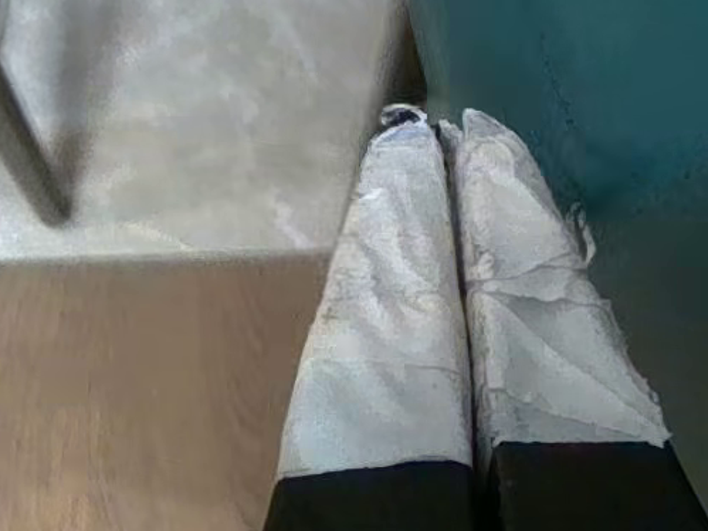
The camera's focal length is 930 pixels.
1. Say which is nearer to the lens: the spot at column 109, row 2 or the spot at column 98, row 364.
the spot at column 98, row 364
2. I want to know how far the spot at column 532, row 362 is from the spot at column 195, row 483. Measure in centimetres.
approximately 68.3 centimeters
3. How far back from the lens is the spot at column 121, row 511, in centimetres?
approximately 72.7 centimeters
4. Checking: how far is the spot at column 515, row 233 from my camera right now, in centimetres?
approximately 10.7 centimeters
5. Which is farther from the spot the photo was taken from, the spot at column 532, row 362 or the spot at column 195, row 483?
the spot at column 195, row 483
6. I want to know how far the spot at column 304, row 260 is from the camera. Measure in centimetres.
approximately 81.9 centimeters
